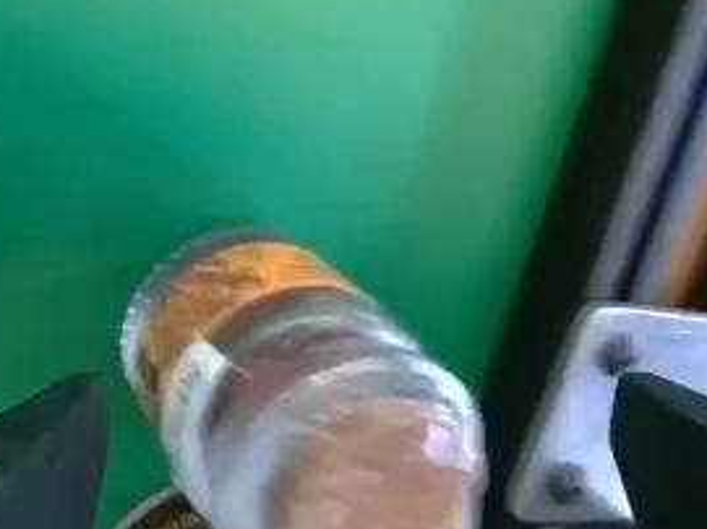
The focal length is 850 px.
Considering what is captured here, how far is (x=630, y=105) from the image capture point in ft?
0.57

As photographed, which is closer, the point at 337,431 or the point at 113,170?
the point at 337,431

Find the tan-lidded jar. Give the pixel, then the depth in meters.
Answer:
(309, 428), 0.110 meters

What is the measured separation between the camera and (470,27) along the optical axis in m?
0.17

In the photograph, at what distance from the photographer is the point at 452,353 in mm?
189

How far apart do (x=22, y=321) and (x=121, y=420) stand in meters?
0.03

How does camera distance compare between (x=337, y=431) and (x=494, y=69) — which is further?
(x=494, y=69)

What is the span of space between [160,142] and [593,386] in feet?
0.33

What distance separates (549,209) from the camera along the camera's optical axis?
0.610ft

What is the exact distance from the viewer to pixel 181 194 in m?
0.15

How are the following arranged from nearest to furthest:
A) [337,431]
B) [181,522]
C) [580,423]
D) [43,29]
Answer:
1. [337,431]
2. [43,29]
3. [181,522]
4. [580,423]

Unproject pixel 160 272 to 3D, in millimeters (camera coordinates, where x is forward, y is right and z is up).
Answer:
(151, -35, -1)

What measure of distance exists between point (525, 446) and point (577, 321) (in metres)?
0.03

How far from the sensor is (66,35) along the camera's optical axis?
13.4 centimetres

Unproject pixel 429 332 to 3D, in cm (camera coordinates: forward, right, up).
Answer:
(18.5, 1.6, -1.5)

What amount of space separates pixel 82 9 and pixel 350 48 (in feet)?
0.16

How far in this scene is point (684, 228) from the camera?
0.605ft

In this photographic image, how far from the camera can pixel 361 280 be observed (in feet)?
0.57
